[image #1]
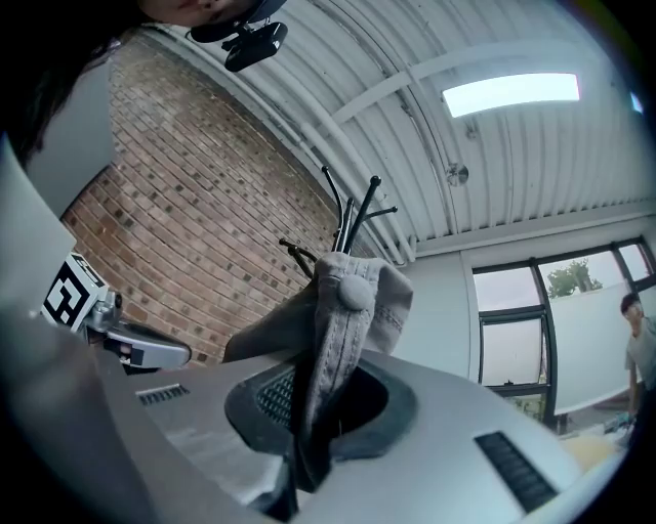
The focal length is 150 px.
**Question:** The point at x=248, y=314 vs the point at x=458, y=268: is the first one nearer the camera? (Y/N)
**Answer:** Y

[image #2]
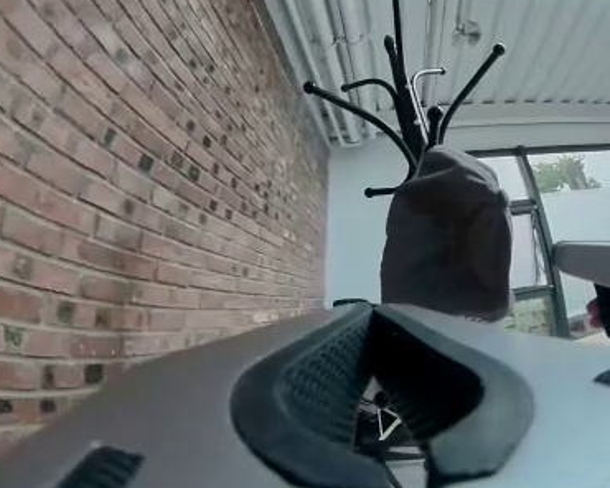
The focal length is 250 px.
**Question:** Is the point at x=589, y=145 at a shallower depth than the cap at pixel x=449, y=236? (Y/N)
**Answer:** N

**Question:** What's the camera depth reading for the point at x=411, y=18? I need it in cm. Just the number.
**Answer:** 115.1

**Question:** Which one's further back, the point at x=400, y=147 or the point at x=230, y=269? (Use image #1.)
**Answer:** point at x=400, y=147

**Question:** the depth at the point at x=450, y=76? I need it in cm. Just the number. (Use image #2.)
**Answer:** 156.8

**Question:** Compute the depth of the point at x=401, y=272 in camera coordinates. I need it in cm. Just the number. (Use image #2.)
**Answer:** 22.2

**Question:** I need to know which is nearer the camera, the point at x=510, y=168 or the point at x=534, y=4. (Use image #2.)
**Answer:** point at x=534, y=4

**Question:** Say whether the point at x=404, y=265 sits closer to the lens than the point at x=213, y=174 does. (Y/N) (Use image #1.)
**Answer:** N

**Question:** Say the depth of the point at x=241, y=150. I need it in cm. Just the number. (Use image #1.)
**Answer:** 81.9

